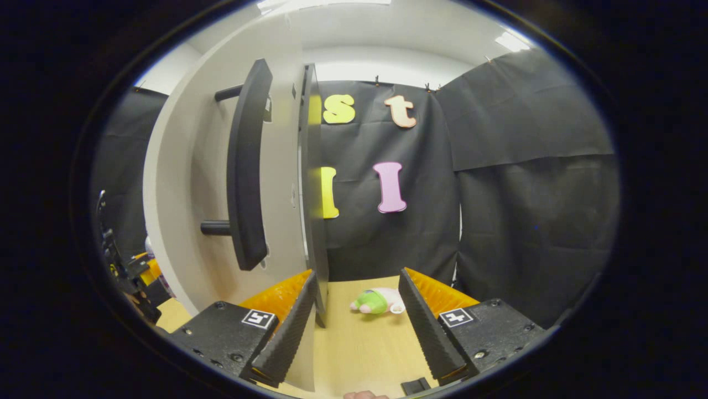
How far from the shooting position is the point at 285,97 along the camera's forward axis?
0.816ft

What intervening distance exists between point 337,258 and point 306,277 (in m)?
0.87

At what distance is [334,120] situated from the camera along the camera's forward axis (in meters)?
0.94

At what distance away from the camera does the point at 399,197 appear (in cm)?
96.8

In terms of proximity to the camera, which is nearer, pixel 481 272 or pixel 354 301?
pixel 354 301

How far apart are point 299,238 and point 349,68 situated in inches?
54.48

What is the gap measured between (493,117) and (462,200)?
0.58m

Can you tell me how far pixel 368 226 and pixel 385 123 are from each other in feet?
2.33

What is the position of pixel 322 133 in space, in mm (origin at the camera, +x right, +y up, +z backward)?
(-192, 455, -939)

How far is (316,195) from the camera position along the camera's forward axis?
1.689ft

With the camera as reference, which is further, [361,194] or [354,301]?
[361,194]

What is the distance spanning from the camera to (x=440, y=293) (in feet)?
0.30

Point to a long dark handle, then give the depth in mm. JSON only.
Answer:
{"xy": [246, 165], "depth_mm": 71}

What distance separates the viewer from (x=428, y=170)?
3.208 feet

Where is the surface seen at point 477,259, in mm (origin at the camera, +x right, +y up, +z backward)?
(699, -363, -799)

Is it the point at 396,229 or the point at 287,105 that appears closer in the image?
the point at 287,105

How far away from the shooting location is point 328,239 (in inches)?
37.30

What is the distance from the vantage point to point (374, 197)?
97.2cm
